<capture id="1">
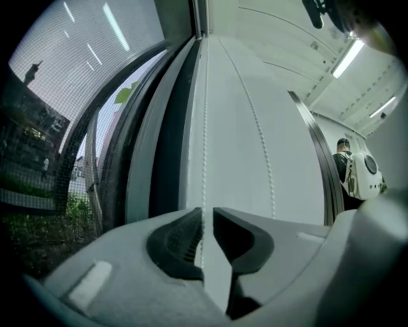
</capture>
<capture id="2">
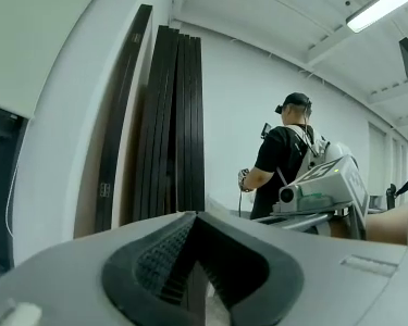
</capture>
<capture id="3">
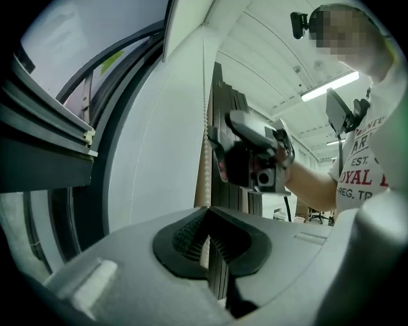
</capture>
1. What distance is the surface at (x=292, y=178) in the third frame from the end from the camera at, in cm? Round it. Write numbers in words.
thirteen centimetres
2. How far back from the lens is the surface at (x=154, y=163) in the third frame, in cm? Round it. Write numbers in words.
twenty-five centimetres
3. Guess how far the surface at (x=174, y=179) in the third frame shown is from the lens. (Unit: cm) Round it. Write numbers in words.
twenty-six centimetres
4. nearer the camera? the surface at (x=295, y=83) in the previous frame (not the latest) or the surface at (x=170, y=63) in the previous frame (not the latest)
the surface at (x=170, y=63) in the previous frame (not the latest)
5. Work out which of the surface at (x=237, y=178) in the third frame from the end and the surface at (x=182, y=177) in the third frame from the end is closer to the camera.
the surface at (x=182, y=177) in the third frame from the end
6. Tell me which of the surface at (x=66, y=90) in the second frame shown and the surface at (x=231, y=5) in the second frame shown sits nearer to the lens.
the surface at (x=66, y=90) in the second frame shown
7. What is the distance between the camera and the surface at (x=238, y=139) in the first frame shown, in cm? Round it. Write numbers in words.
fifteen centimetres
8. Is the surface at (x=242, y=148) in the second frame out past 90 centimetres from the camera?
yep
